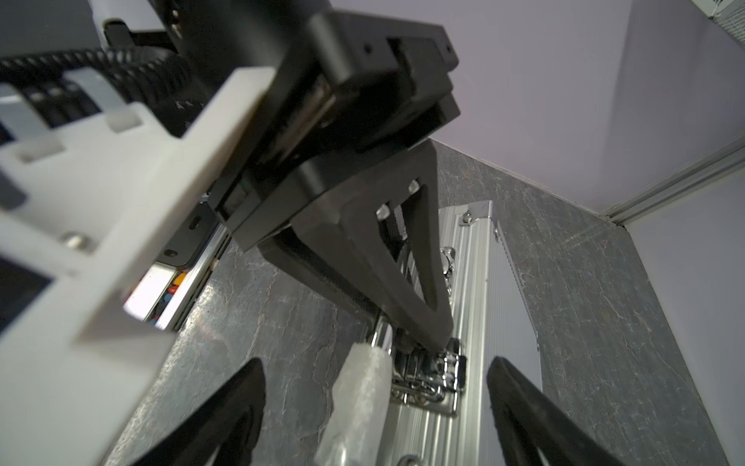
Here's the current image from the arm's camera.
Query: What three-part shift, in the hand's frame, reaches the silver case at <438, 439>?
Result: Right 2.5 cm, then down 2.5 cm, then back 0.7 cm
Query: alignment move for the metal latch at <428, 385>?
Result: Right 2.2 cm, then down 1.5 cm
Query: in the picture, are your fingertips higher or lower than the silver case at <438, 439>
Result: Higher
